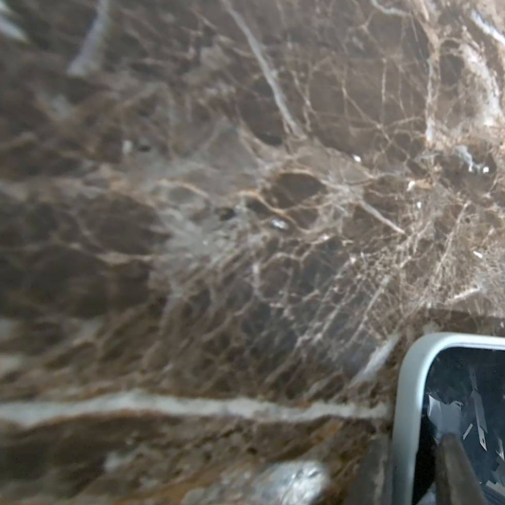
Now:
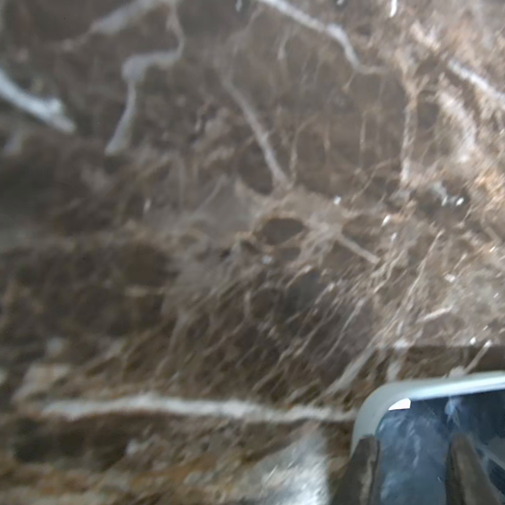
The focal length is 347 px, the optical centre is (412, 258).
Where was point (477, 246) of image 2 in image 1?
[504, 220]
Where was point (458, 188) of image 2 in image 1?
[483, 155]
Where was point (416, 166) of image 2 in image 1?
[441, 127]
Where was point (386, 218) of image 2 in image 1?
[411, 183]
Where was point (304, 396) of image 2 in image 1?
[325, 390]
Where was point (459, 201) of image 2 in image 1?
[485, 169]
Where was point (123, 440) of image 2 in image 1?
[99, 453]
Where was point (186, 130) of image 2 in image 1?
[177, 56]
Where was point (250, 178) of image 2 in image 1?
[257, 123]
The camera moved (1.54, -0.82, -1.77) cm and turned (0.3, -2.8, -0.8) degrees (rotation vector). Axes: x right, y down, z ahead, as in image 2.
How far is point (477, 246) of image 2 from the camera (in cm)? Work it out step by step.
Same point in image 1: (504, 220)
Lens distortion: small
Corrected for the turn = (504, 220) rotated by (-0.3, 2.8, 0.8) degrees = (523, 223)
Parallax in x = 523 − 477 = 46 px
Pixels from centre = 523 − 412 = 111 px
Depth = (focal length × move right − pixels from centre × move ahead) ÷ parallax = (347 × 1.54 − 111 × (-1.77)) ÷ 46 = (534.38 − (-196.47)) ÷ 46 = 730.85 ÷ 46 = 15.9 cm
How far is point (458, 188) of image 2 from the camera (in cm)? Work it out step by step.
Same point in image 1: (483, 155)
Lens distortion: small, but non-square pixels can throw off triangulation
Depth by eye ≈ 15.4 cm
